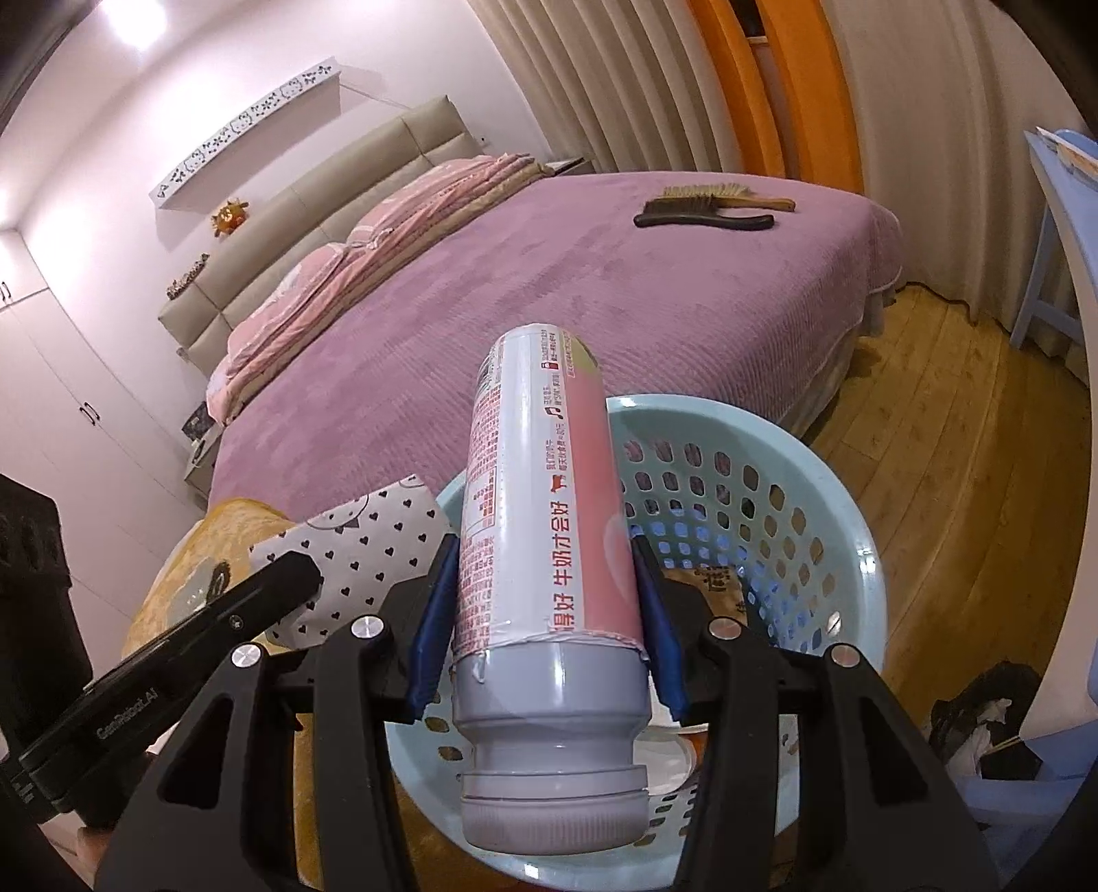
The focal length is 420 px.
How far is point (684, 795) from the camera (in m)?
0.19
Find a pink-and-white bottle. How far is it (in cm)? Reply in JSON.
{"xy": [541, 521], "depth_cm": 10.0}
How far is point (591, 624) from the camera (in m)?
0.08
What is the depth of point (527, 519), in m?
0.10
